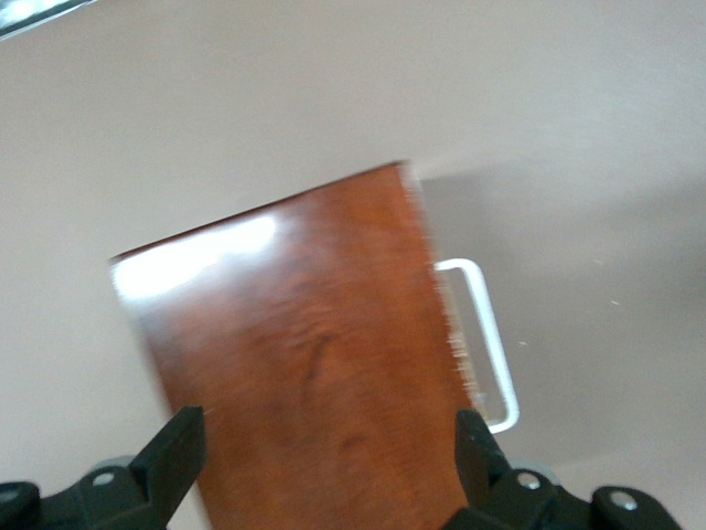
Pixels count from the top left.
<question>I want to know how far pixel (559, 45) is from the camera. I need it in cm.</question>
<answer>49.7 cm</answer>
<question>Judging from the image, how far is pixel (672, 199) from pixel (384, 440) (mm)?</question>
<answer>443 mm</answer>
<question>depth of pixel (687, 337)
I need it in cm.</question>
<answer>51.6 cm</answer>
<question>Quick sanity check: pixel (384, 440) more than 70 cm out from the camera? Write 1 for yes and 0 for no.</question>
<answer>0</answer>
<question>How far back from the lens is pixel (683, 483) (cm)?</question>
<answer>53.4 cm</answer>
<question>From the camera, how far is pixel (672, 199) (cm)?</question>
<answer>50.1 cm</answer>
